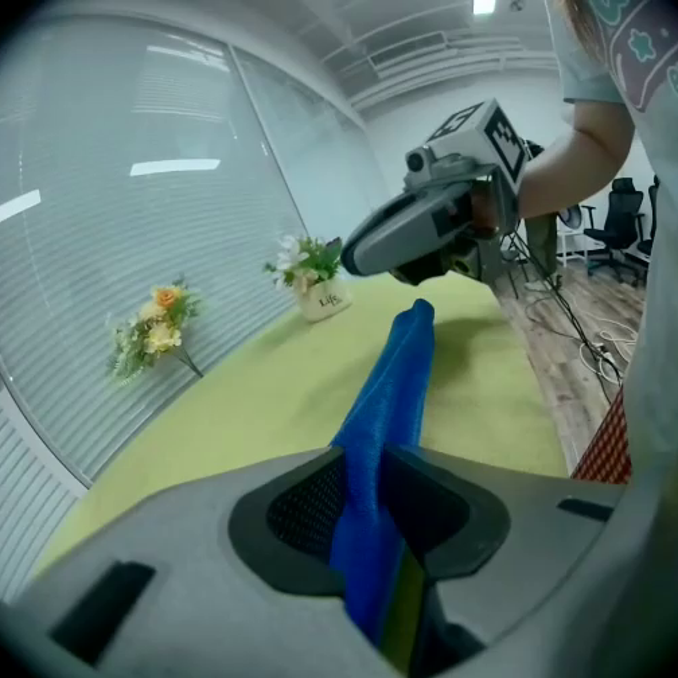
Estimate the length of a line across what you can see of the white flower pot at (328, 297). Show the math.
Real size ≈ 11.3 cm
Edges: (302, 309), (347, 289)
Size in pixels = √((347 - 302)² + (309 - 289)²) = 49 px
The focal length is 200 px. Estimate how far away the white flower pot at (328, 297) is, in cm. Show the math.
Distance from the camera = focal length × real size / size in pixels = 200 × 11.3 / 49 = 46.1 cm
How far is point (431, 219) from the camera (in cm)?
12.1
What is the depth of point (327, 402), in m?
0.195
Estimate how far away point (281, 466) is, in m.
0.078
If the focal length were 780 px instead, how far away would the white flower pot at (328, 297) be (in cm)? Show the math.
Distance from the camera = focal length × real size / size in pixels = 780 × 11.3 / 49 = 179.9 cm
